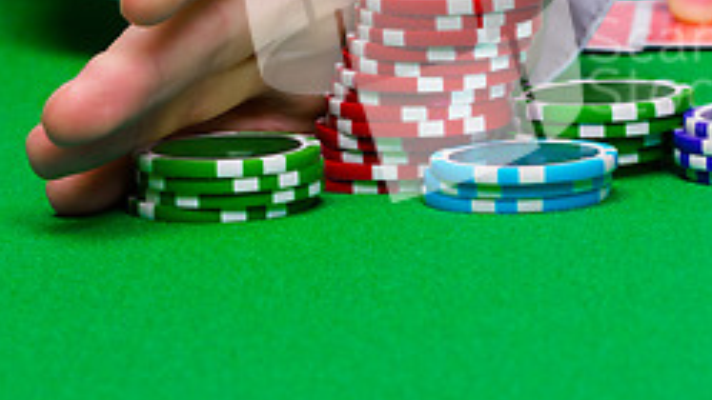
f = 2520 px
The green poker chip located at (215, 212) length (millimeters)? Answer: 39 mm.
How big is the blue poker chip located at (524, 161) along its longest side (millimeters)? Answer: 39 mm.
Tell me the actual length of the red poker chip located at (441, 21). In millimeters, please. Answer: 42 mm.
